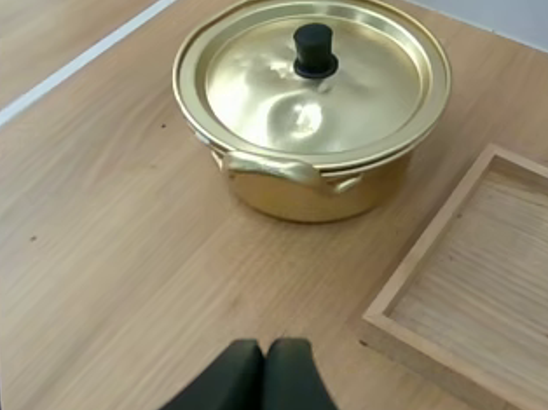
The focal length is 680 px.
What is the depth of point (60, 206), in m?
0.438
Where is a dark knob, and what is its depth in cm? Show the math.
Pixel: (315, 63)
Edges: (315, 23), (315, 77)
Span in the image = 77 − 23 = 54 px
Real span ≈ 3.2 cm
Distance from the camera = focal length × real span / span in the image = 680 × 3.2 / 54 = 40.3 cm
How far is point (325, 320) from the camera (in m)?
0.386
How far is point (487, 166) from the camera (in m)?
0.440
